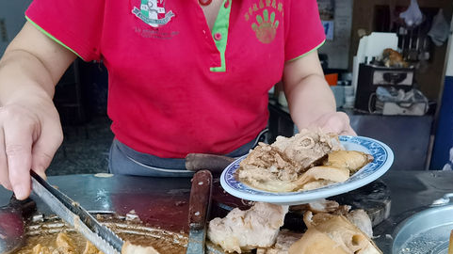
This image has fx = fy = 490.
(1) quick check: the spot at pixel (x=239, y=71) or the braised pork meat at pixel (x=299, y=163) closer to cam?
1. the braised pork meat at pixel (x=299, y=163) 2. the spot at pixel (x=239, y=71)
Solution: 1.
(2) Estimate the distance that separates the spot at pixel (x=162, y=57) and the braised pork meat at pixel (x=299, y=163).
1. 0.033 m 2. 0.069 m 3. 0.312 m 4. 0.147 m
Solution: 3.
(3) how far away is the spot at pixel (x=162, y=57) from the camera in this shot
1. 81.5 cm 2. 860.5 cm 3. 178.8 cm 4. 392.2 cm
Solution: 1.
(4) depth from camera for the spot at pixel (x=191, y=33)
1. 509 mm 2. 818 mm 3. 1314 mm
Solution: 2.
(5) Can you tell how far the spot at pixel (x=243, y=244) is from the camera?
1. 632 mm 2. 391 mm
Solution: 1.
